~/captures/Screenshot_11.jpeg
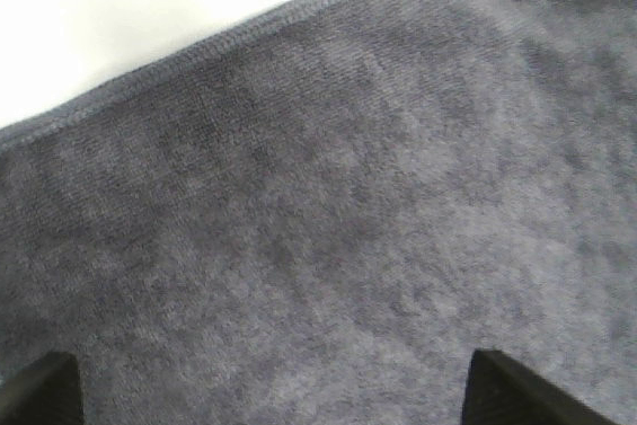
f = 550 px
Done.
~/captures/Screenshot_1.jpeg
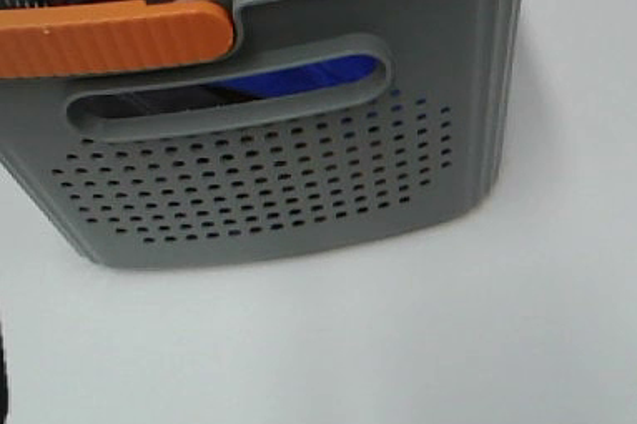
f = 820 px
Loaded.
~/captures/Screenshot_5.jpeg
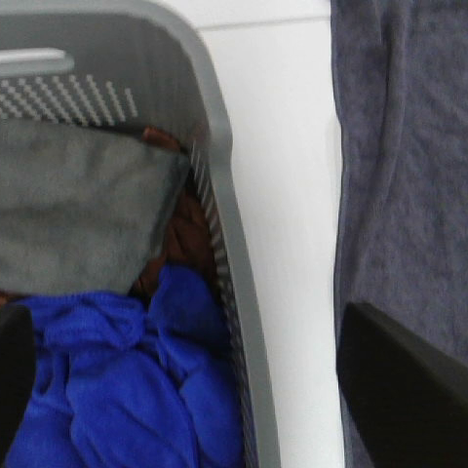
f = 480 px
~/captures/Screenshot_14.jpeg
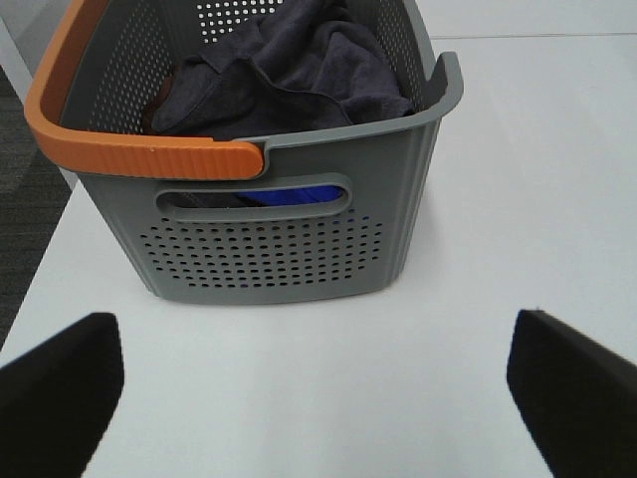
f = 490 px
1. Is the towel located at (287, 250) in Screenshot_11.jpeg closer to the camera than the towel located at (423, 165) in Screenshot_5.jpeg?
Yep.
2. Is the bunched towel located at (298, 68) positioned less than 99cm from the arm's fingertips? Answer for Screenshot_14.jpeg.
Yep.
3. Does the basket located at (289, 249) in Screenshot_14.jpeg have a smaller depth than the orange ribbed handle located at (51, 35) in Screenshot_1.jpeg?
Nope.
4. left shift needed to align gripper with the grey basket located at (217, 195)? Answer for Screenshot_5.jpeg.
Nope.
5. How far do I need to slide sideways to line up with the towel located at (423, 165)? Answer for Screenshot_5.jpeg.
20.5cm right.
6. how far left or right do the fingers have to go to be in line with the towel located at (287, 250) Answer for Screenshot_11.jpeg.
0.6cm right.
